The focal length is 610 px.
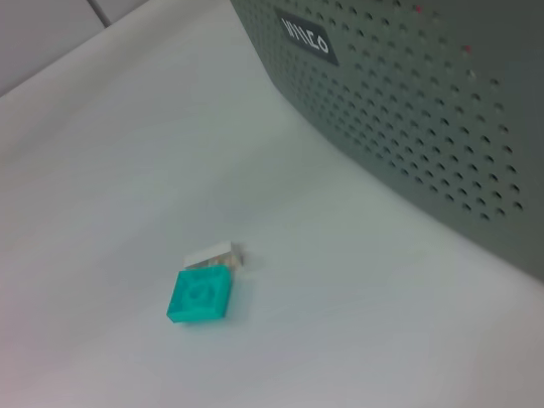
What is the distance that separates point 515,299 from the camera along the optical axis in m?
0.28

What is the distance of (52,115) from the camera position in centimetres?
60.8

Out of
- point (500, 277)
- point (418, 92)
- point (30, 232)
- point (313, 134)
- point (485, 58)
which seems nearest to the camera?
point (485, 58)

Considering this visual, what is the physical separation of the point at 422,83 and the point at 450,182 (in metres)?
0.06

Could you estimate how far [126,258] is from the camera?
416 millimetres

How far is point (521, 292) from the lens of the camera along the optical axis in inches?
11.13

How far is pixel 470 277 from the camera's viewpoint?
298mm

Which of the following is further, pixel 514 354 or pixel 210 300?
pixel 210 300

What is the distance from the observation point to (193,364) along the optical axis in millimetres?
333

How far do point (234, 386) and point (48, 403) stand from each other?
0.12m

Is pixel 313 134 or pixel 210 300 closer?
pixel 210 300

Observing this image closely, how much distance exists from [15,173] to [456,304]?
425 millimetres

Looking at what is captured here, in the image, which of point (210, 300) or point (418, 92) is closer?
point (418, 92)

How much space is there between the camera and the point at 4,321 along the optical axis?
0.42m

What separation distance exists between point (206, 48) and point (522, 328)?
397 millimetres

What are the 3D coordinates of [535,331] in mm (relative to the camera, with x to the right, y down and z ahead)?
(115, 56, 268)

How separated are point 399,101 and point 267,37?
142 millimetres

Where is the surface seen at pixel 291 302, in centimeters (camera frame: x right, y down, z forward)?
(1.1, 5.4, 33.3)

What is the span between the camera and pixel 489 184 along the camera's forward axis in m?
0.25

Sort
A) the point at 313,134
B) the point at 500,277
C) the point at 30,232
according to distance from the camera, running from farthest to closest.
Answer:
the point at 30,232, the point at 313,134, the point at 500,277

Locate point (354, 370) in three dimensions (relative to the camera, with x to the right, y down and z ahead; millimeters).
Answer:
(39, 79, 291)

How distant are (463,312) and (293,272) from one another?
0.321 feet

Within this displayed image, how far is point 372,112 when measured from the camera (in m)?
0.29
